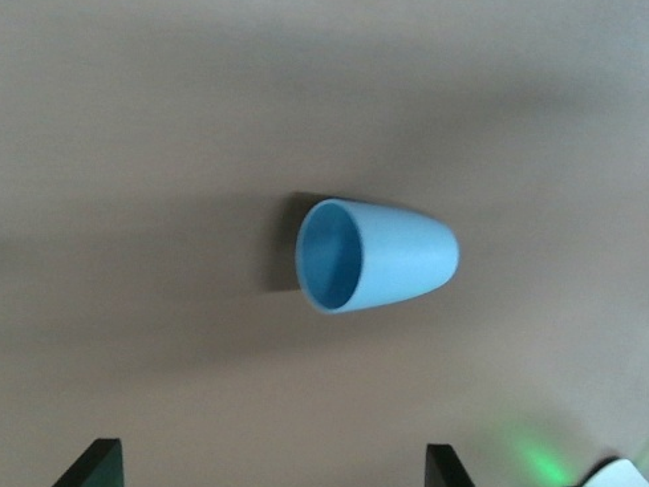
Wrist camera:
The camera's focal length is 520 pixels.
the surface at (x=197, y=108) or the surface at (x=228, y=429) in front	surface at (x=197, y=108)
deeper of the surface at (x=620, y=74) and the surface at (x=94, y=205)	surface at (x=620, y=74)
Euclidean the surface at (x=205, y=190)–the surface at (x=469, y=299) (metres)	0.29
